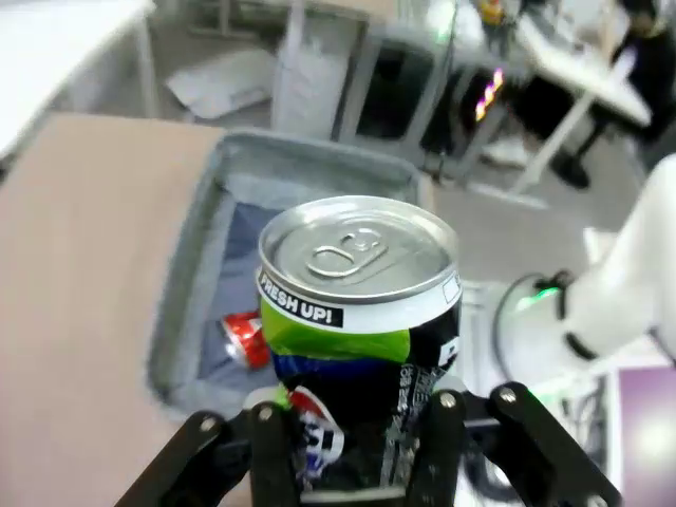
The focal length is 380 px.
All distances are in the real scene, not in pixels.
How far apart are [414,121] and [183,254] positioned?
4.764 feet

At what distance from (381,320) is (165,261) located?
13.69 inches

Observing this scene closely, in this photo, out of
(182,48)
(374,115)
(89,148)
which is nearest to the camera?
(89,148)

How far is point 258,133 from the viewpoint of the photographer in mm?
380

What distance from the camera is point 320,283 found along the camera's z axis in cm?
9.3

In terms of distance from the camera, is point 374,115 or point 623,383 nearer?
point 623,383

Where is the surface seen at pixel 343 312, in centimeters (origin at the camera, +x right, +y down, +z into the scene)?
(0.1, 1.2, 8.9)

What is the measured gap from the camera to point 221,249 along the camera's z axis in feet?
1.264

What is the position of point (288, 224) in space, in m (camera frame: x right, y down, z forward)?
(-0.014, -0.010, 0.109)

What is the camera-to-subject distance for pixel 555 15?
1538 mm

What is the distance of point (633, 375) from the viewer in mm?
499

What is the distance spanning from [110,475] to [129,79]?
2060 mm

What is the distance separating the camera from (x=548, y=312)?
0.457 m

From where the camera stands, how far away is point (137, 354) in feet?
1.060

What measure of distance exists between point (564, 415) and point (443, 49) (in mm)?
1169

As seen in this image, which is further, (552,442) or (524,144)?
(524,144)

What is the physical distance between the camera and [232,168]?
41.4 cm
